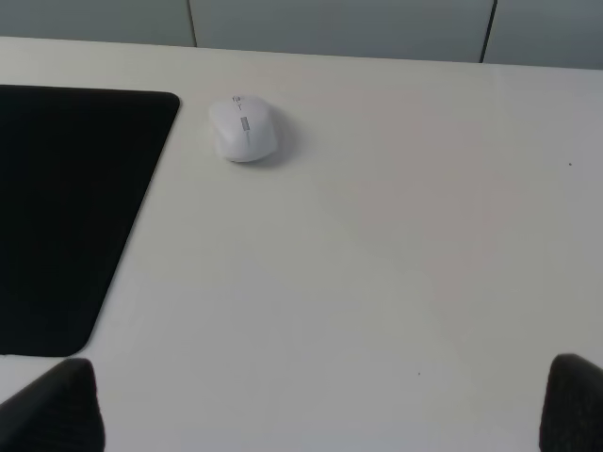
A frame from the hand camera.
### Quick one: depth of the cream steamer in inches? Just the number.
cream steamer not visible

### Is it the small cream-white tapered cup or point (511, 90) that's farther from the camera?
can't see any small cream-white tapered cup

### Estimate depth: the mouse. Report lengths in inches. Just the number.
20.8

